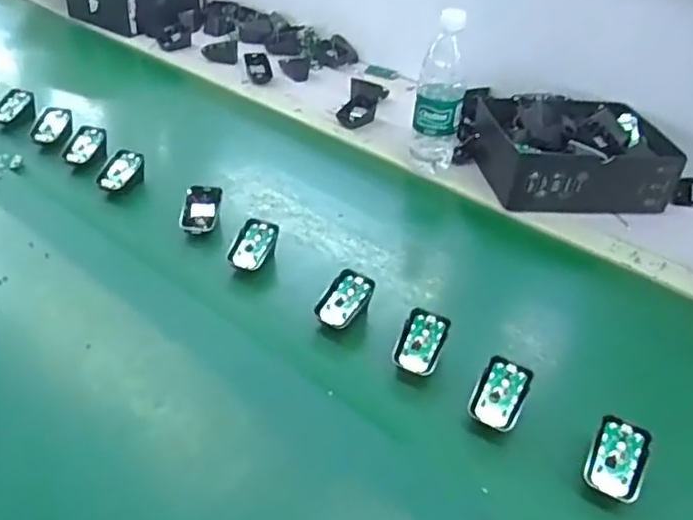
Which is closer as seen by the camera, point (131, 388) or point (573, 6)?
point (131, 388)

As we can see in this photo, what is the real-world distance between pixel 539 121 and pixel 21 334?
71.0 cm

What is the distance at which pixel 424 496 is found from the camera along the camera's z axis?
526mm

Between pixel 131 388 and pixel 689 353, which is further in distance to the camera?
pixel 689 353

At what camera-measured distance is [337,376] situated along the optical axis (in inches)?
24.59

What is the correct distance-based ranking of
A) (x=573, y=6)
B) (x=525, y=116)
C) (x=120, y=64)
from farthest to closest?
(x=120, y=64), (x=573, y=6), (x=525, y=116)

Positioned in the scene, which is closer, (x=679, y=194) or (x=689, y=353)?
(x=689, y=353)

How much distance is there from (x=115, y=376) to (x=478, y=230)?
50.3 centimetres

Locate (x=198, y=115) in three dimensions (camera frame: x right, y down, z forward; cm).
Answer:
(-30.0, -29.3, 124.0)

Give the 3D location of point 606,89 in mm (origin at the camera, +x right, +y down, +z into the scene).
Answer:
(465, -306, 1105)

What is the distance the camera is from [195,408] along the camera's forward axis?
23.24 inches

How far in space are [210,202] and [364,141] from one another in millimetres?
290

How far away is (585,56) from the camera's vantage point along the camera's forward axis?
113.9cm

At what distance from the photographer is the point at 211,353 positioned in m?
0.645

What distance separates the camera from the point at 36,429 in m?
0.546

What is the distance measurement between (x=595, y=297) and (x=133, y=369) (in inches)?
21.25

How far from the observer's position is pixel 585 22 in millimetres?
1119

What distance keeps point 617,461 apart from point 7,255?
2.246 feet

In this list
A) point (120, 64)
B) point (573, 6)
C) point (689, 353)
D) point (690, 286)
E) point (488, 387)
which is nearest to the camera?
point (488, 387)

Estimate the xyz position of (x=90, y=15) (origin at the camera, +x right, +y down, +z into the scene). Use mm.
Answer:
(-544, -520, 1295)

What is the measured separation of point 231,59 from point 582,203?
0.715 meters

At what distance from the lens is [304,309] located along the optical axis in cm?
69.9

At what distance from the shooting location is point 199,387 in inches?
23.95
